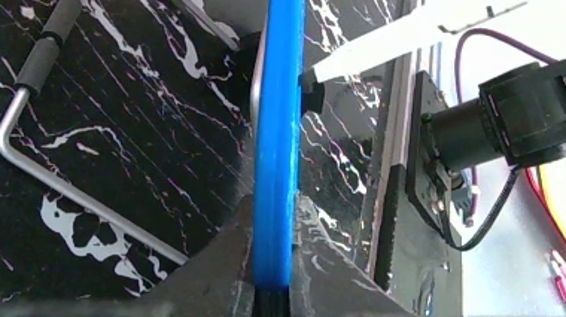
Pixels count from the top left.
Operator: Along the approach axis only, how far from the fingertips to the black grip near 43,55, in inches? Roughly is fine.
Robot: 4 in
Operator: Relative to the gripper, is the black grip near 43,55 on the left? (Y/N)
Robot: Y
